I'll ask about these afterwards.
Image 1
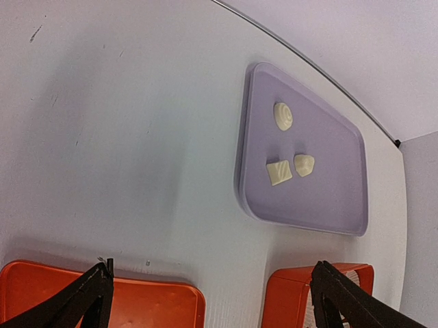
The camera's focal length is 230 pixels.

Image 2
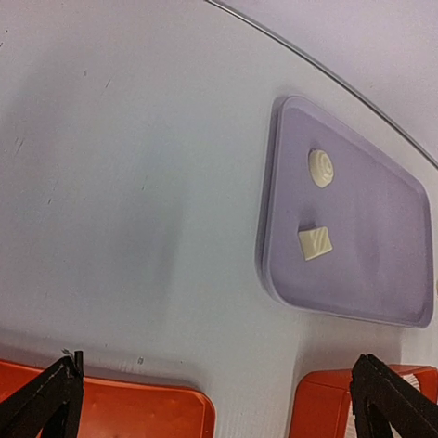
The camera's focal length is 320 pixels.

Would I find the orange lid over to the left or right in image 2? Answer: left
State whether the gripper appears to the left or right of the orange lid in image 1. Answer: right
